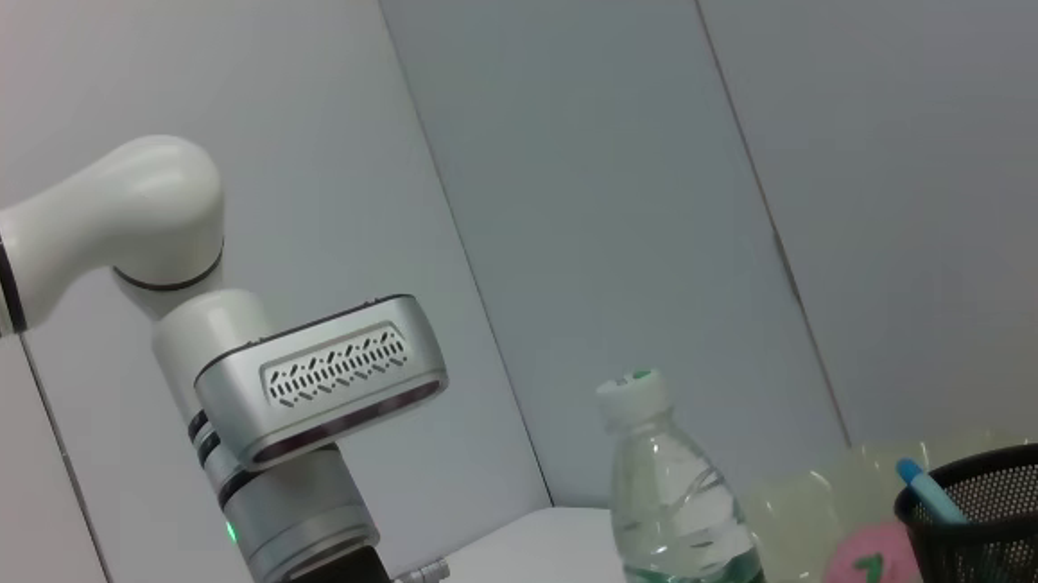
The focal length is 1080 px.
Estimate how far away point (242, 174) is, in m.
0.959
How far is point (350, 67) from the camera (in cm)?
102.2
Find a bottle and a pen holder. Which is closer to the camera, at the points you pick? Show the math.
Bottle: at (692, 578), depth ~ 46.7 cm
Pen holder: at (990, 549), depth ~ 39.2 cm
Depths: 39.2 < 46.7
Closer: pen holder
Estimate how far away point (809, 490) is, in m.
0.670
